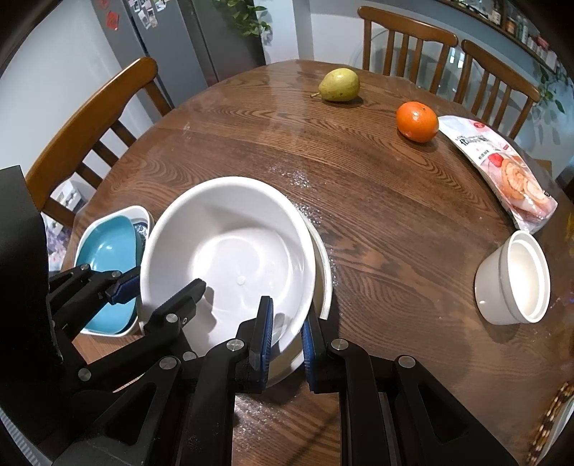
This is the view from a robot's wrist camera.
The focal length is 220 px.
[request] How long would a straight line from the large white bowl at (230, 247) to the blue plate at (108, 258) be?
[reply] 7.1 inches
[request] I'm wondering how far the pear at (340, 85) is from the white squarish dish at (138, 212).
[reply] 12.4 inches
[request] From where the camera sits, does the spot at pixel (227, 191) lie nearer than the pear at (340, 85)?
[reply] yes
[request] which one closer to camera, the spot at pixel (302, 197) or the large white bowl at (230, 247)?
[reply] the large white bowl at (230, 247)
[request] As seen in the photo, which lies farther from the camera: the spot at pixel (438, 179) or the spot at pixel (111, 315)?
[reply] the spot at pixel (438, 179)
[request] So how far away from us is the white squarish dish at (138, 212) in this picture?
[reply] 8.2 inches
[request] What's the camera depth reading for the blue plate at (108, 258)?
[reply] 8.2 inches
